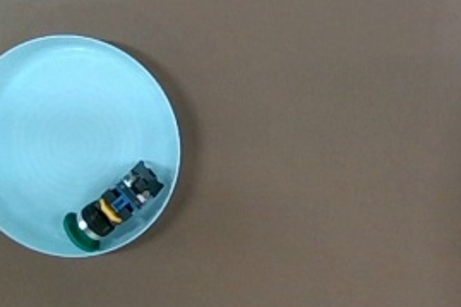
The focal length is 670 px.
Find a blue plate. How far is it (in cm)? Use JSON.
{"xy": [64, 112], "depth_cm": 55.9}
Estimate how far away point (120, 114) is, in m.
0.557
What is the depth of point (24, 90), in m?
0.558
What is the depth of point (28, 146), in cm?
56.3
